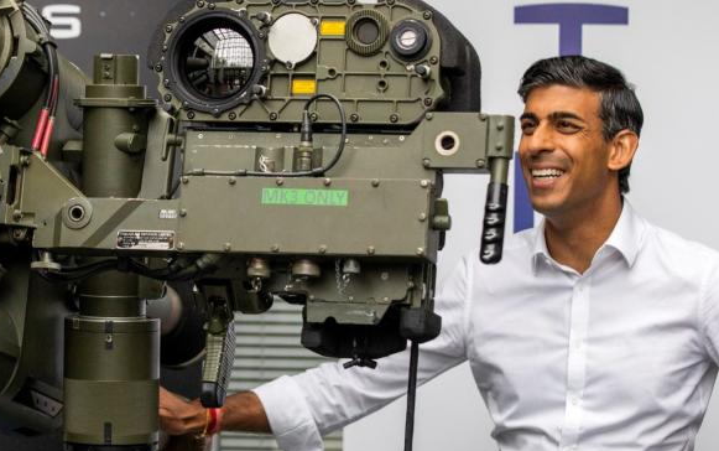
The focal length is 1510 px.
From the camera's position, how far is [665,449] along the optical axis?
10.0 ft

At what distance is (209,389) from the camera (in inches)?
98.9

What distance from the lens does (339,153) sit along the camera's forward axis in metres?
2.29

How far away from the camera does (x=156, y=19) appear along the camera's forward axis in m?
3.81

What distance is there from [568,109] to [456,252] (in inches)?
30.5

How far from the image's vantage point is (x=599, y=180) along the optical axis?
311cm

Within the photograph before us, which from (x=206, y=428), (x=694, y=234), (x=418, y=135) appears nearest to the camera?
(x=418, y=135)

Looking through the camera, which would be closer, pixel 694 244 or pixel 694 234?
pixel 694 244

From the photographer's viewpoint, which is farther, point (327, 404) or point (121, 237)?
point (327, 404)

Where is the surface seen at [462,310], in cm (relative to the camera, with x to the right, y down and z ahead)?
(22, 18, 323)

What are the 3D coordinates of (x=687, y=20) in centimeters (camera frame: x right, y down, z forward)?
(81, -51, 377)

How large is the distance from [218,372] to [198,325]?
0.69 metres

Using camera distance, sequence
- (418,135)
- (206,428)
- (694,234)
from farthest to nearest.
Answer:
1. (694,234)
2. (206,428)
3. (418,135)

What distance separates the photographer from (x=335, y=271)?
7.67ft

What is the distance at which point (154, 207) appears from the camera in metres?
2.34

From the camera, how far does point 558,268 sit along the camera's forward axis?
3.14 meters

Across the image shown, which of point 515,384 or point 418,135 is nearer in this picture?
point 418,135

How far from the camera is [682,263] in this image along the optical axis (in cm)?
311

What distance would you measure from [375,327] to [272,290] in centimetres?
19

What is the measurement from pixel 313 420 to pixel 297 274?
36.6 inches

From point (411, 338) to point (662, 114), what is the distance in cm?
159

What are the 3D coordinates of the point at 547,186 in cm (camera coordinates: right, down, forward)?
(38, -8, 306)

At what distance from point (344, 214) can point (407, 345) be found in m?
0.51
